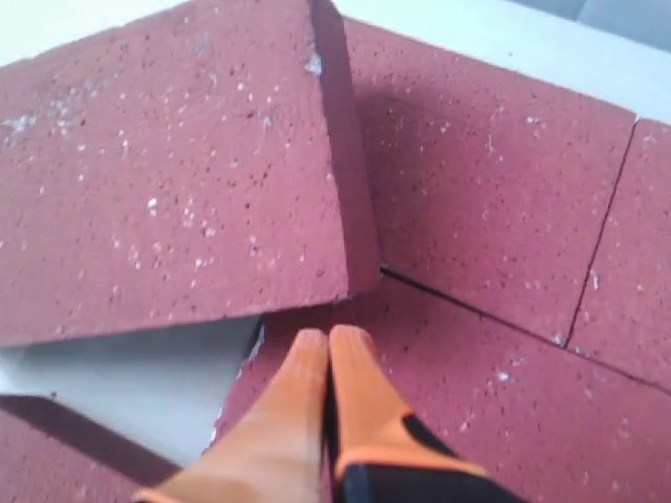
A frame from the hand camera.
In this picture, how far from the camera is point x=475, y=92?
Roughly 26.1 centimetres
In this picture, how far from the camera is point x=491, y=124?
Roughly 25.6 centimetres
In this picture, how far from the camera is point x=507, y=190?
Roughly 24.5 centimetres
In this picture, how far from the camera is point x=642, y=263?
Roughly 23.0 centimetres
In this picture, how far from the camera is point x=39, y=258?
Roughly 22.5 centimetres
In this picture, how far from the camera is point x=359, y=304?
Roughly 23.6 centimetres
